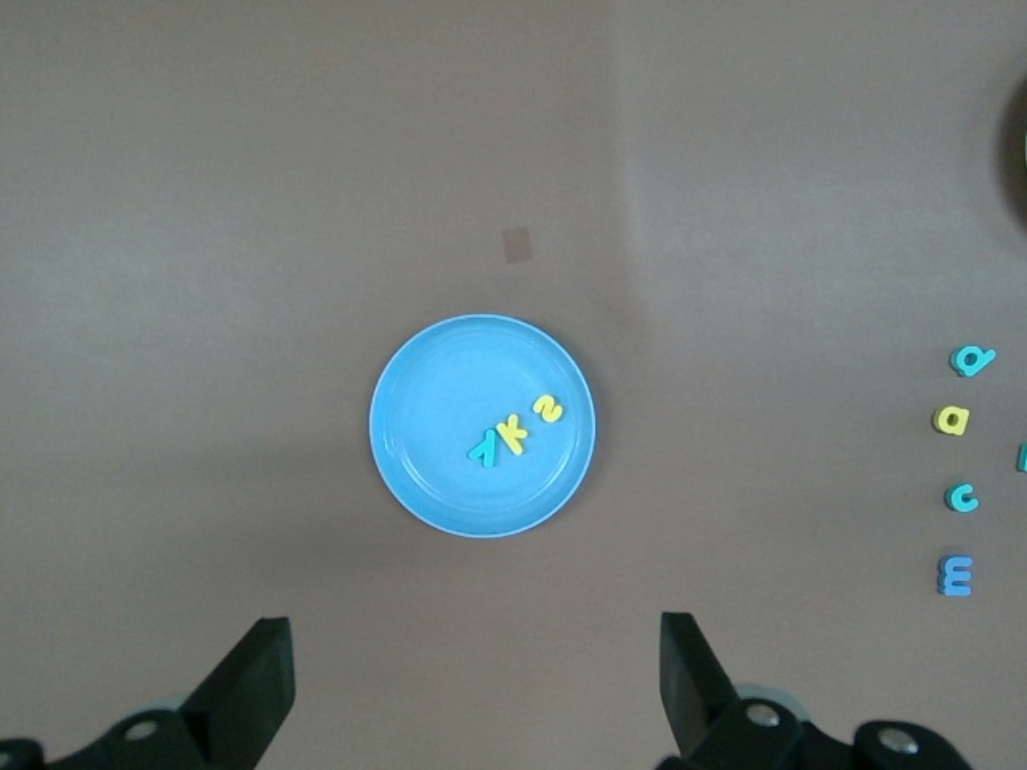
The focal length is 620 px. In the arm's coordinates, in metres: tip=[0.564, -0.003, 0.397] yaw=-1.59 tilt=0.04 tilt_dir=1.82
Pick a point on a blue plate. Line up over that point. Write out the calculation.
Blue plate: at (434, 417)
Spot straight below the gripper: (525, 417)
Offset right in the picture ≈ -0.082 m
Offset up in the picture ≈ 0.000 m
Picture right, in the arm's axes = (cos(yaw), sin(yaw)) = (cos(-1.59), sin(-1.59)) = (-0.019, -1.000)
Picture up, in the arm's axes = (-sin(yaw), cos(yaw)) = (1.000, -0.019)
Move = offset right × picture right + offset up × picture up = -0.082 × (-0.019, -1.000) + 0.000 × (1.000, -0.019) = (0.002, 0.082) m
Goal = tip + move = (0.564, -0.003) + (0.002, 0.082) = (0.566, 0.079) m
Length of the move = √(0.002² + 0.082²) = 0.082 m
Lined up before moving (within 0.02 m)? 0.082 ≥ 0.02, so no
